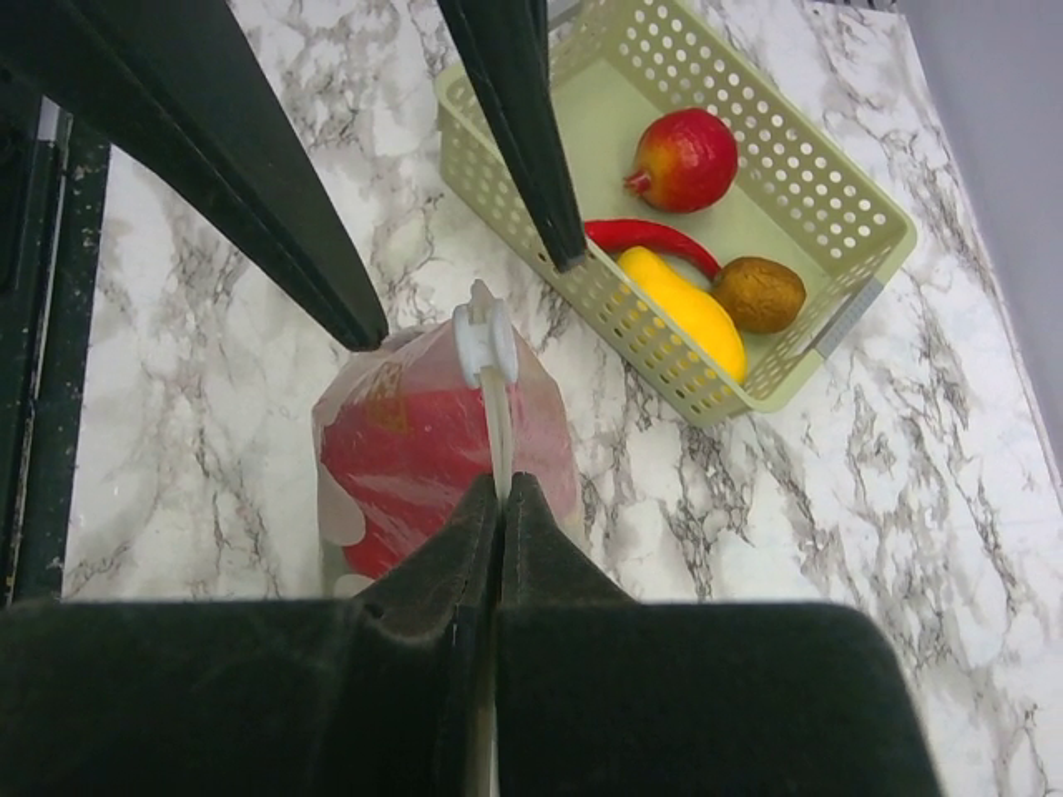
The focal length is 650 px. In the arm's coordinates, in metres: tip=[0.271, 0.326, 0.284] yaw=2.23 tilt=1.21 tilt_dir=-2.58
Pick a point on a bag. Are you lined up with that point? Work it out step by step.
Bag: pixel (404, 440)
Spot straight below the gripper: (418, 573)
Error right in the picture: about -0.022 m
Error up in the picture: about 0.019 m
Picture right, in the arm's axes = (cos(yaw), sin(yaw)) = (cos(2.23), sin(2.23)) = (-0.612, 0.790)
Picture up, in the arm's axes = (-sin(yaw), cos(yaw)) = (-0.790, -0.612)
Move = error right * picture right + error up * picture up = -0.022 * (-0.612, 0.790) + 0.019 * (-0.790, -0.612) = (-0.002, -0.029) m
Target = tip + move = (0.271, 0.326) + (-0.002, -0.029) = (0.269, 0.297) m
Distance to move = sqrt((-0.002)^2 + (-0.029)^2) = 0.029 m
Lined up (within 0.02 m)? 0.029 >= 0.02, so no
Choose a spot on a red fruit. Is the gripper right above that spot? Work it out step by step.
Red fruit: pixel (688, 150)
Spot straight below the gripper: (418, 573)
Error right in the picture: about 0.166 m
Error up in the picture: about 0.281 m
Picture right, in the arm's axes = (cos(yaw), sin(yaw)) = (cos(2.23), sin(2.23)) = (-0.612, 0.790)
Picture up, in the arm's axes = (-sin(yaw), cos(yaw)) = (-0.790, -0.612)
Move = error right * picture right + error up * picture up = 0.166 * (-0.612, 0.790) + 0.281 * (-0.790, -0.612) = (-0.324, -0.041) m
Target = tip + move = (0.271, 0.326) + (-0.324, -0.041) = (-0.053, 0.285) m
Distance to move = sqrt((-0.324)^2 + (-0.041)^2) = 0.327 m
Lined up (within 0.02 m)? 0.327 >= 0.02, so no
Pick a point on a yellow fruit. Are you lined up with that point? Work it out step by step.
Yellow fruit: pixel (688, 306)
Spot straight below the gripper: (418, 573)
Error right in the picture: about 0.161 m
Error up in the picture: about 0.166 m
Picture right, in the arm's axes = (cos(yaw), sin(yaw)) = (cos(2.23), sin(2.23)) = (-0.612, 0.790)
Picture up, in the arm's axes = (-sin(yaw), cos(yaw)) = (-0.790, -0.612)
Move = error right * picture right + error up * picture up = 0.161 * (-0.612, 0.790) + 0.166 * (-0.790, -0.612) = (-0.230, 0.026) m
Target = tip + move = (0.271, 0.326) + (-0.230, 0.026) = (0.041, 0.352) m
Distance to move = sqrt((-0.230)^2 + 0.026^2) = 0.231 m
Lined up (within 0.02 m)? 0.231 >= 0.02, so no
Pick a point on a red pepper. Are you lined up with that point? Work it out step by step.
Red pepper: pixel (615, 233)
Spot straight below the gripper: (418, 573)
Error right in the picture: about 0.124 m
Error up in the picture: about 0.232 m
Picture right, in the arm's axes = (cos(yaw), sin(yaw)) = (cos(2.23), sin(2.23)) = (-0.612, 0.790)
Picture up, in the arm's axes = (-sin(yaw), cos(yaw)) = (-0.790, -0.612)
Move = error right * picture right + error up * picture up = 0.124 * (-0.612, 0.790) + 0.232 * (-0.790, -0.612) = (-0.259, -0.044) m
Target = tip + move = (0.271, 0.326) + (-0.259, -0.044) = (0.012, 0.282) m
Distance to move = sqrt((-0.259)^2 + (-0.044)^2) = 0.263 m
Lined up (within 0.02 m)? 0.263 >= 0.02, so no
